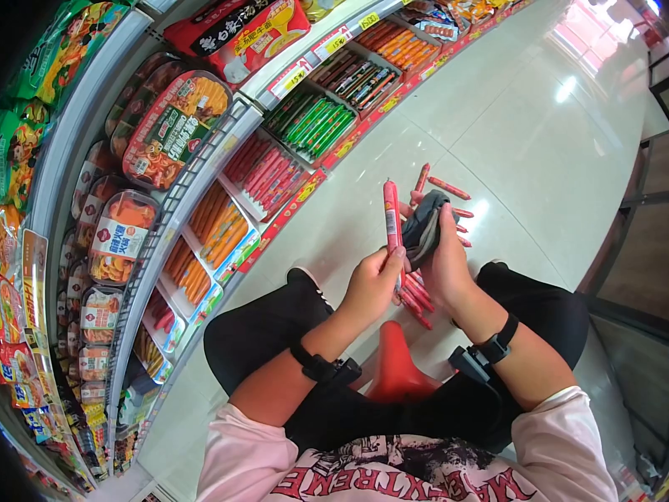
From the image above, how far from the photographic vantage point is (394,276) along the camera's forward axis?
1.123 ft

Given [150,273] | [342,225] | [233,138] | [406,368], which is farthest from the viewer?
[342,225]

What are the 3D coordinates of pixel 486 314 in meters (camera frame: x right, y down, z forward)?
(0.196, 0.082, 0.286)

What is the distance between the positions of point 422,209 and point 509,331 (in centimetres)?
21.3

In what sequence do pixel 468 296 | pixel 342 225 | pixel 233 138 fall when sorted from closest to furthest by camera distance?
1. pixel 468 296
2. pixel 233 138
3. pixel 342 225

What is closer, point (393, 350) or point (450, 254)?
point (450, 254)

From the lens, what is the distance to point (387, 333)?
2.667ft

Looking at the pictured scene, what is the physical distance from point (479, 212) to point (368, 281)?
0.69m

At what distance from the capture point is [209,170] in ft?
1.41

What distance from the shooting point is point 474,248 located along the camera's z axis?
825 millimetres

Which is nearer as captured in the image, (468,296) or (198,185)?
(468,296)

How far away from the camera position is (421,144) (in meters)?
0.84

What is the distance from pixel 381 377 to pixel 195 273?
68.6 cm

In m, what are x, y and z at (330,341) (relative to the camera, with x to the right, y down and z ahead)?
(-0.006, 0.123, 0.337)

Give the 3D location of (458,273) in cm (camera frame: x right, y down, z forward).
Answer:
(15.5, 2.8, 29.5)

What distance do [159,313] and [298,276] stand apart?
62.4 centimetres

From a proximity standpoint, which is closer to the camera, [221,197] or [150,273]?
[150,273]

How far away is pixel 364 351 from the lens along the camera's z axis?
0.90 m

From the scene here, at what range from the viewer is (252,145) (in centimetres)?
76.0

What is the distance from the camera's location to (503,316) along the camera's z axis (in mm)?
285

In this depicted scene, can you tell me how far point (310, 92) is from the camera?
66.7 centimetres

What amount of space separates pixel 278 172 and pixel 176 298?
1.877 feet

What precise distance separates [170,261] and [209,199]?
0.28 m
